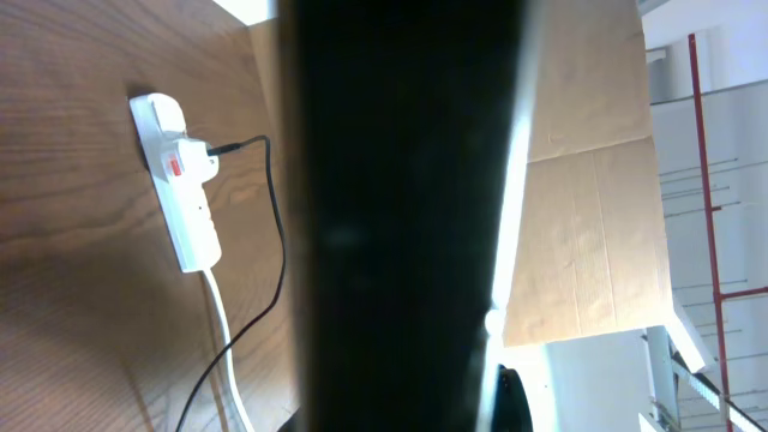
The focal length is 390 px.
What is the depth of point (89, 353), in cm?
31.4
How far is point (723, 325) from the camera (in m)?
2.890
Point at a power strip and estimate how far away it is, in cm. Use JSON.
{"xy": [183, 166], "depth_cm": 41.1}
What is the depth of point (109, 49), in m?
0.403
